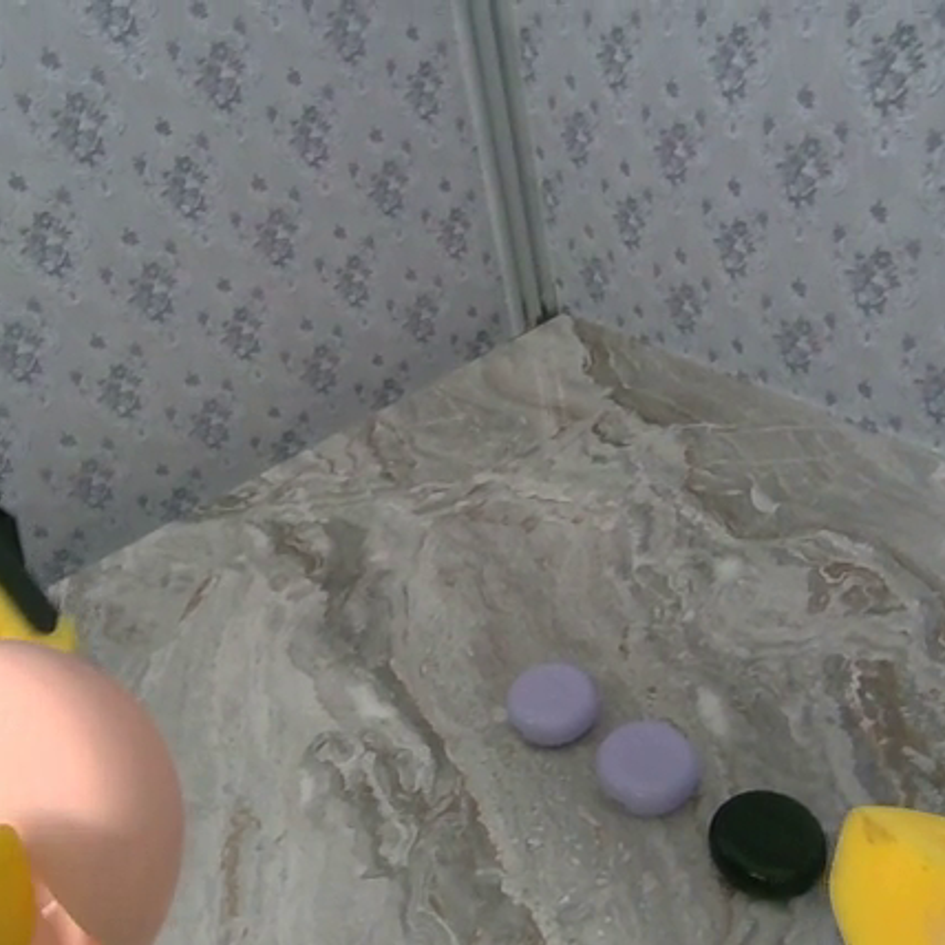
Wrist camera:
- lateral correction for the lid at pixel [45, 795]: Left
